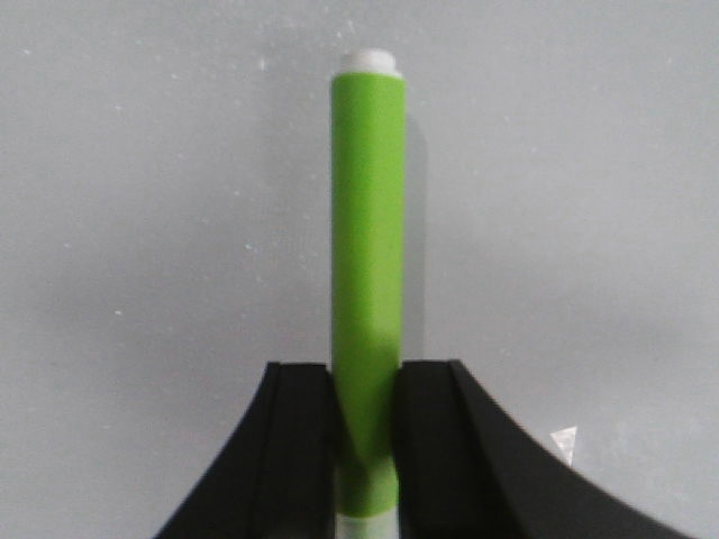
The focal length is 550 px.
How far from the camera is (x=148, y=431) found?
0.481 ft

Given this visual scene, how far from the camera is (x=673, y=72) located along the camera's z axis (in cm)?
12.8

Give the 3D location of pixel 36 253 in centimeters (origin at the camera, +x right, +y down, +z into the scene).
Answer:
(-8.4, -0.1, 14.6)

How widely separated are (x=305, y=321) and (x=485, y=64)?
7.6 centimetres

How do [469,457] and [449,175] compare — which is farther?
[449,175]

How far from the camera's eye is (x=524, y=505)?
7.0 centimetres

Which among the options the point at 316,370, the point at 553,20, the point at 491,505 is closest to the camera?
the point at 491,505

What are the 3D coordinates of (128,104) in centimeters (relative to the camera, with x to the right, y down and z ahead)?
(-5.7, -3.8, 14.1)

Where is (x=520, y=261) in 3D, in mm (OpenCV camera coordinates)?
(40, 1, 134)

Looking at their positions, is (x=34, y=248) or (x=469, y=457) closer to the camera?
(x=469, y=457)

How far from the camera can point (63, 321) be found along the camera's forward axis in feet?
0.481

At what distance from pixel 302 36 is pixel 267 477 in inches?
3.99

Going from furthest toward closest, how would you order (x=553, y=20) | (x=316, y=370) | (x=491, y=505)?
(x=553, y=20)
(x=316, y=370)
(x=491, y=505)

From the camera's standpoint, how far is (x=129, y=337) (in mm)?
145

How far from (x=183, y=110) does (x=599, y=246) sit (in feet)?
0.351

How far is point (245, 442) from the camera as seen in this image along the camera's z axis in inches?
3.40

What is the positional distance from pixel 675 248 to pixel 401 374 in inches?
2.95

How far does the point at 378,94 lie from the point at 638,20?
2.84 inches

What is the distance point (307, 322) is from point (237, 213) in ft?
0.108

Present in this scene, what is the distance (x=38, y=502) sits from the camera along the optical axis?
151 mm

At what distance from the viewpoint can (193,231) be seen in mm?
142

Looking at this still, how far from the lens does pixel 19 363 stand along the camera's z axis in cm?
14.9
